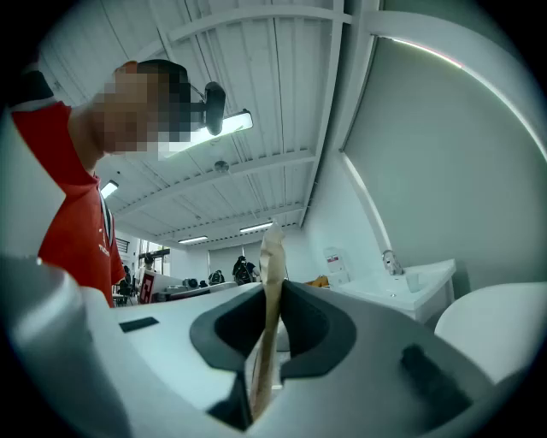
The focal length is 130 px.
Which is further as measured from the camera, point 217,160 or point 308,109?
point 217,160

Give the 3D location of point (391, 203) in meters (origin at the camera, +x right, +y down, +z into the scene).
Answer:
(1.227, -0.165, 1.070)

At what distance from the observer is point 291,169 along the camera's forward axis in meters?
2.495

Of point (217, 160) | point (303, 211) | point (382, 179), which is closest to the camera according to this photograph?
point (382, 179)

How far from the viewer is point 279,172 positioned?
2.508 metres

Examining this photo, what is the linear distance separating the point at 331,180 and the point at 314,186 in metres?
0.902

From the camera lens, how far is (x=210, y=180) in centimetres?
202.9

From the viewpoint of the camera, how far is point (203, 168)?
1.985 meters

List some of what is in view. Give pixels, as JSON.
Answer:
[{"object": "white sink counter", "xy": [409, 290]}, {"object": "flat tan toiletry packet", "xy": [272, 257]}]

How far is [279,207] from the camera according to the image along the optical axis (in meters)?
3.842

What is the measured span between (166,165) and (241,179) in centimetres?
138.2

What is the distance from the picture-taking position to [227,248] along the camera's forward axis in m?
5.106

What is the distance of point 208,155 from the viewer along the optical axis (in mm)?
1789

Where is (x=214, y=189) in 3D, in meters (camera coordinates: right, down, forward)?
(-1.254, -0.621, 2.550)

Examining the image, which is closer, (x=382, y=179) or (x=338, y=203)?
(x=382, y=179)

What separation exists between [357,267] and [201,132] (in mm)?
2747

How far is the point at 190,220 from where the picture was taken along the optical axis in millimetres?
3464

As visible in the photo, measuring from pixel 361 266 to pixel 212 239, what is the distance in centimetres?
509.7
